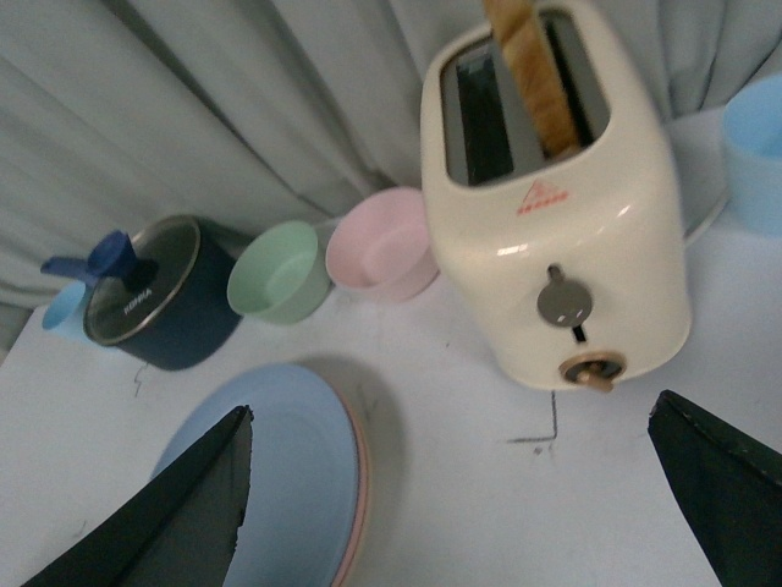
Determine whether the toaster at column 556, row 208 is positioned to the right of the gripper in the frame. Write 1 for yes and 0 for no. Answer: 1
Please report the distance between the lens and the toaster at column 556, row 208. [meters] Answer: The depth is 0.23 m.
